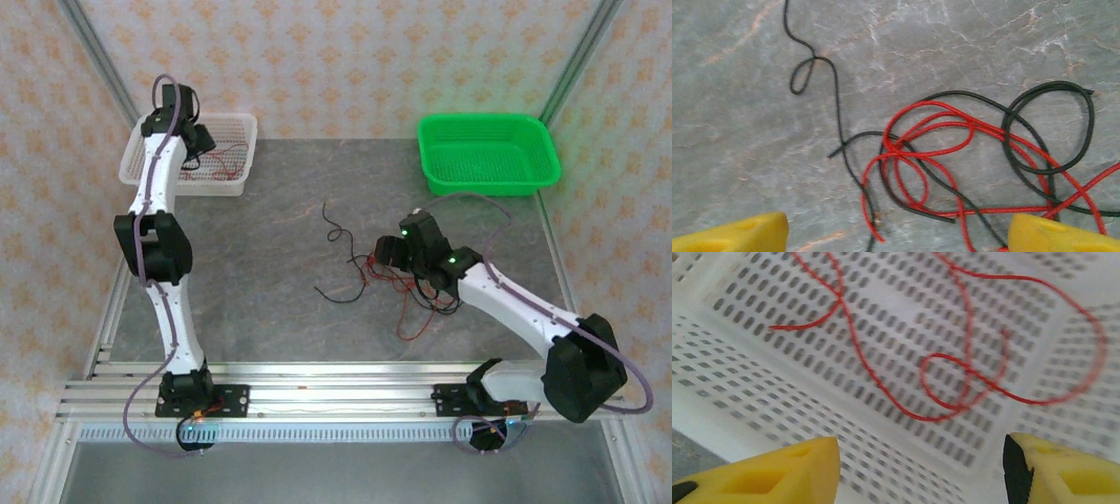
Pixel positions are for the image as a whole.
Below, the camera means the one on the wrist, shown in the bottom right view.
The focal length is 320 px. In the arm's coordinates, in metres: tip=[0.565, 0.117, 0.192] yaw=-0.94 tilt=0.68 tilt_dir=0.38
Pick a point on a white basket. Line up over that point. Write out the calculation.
White basket: at (709, 404)
Going straight down, the gripper lands at: (882, 418)
Error right in the image ≈ -0.091 m
Error up in the image ≈ 0.012 m
Image right, in the arm's axes = (cos(yaw), sin(yaw)) = (cos(-0.94), sin(-0.94)) = (0.590, -0.808)
Image up, in the arm's axes = (-sin(yaw), cos(yaw)) = (0.808, 0.590)
Move = error right × image right + error up × image up = -0.091 × (0.590, -0.808) + 0.012 × (0.808, 0.590) = (-0.044, 0.081) m
New position = tip + move = (0.565, 0.117) + (-0.044, 0.081) = (0.521, 0.198) m
Distance to move = √((-0.044)² + 0.081²) = 0.092 m
Lined up before the move (within 0.02 m)? 0.092 ≥ 0.02, so no
